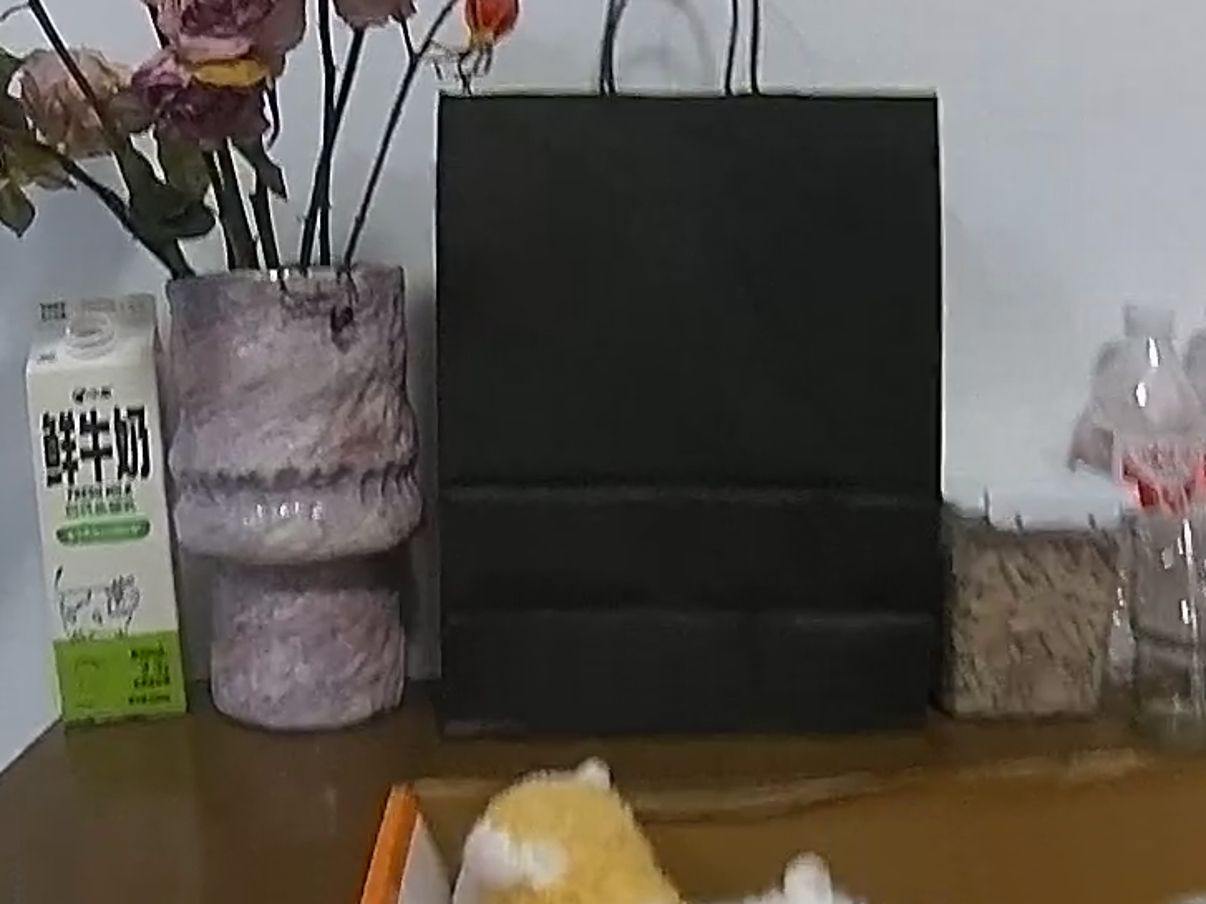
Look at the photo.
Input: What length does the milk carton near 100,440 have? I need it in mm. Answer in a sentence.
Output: In real life, the milk carton near 100,440 is about 234mm long.
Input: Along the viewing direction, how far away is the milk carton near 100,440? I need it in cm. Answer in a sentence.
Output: The camera sees the milk carton near 100,440 at a depth of 63.8cm.
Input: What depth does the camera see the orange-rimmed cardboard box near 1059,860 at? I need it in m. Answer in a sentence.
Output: From where the picture was taken, the orange-rimmed cardboard box near 1059,860 is about 0.404m away.
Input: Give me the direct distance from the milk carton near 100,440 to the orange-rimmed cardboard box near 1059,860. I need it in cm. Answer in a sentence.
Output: distance from the milk carton near 100,440 to the orange-rimmed cardboard box near 1059,860 is roughly 50.8cm
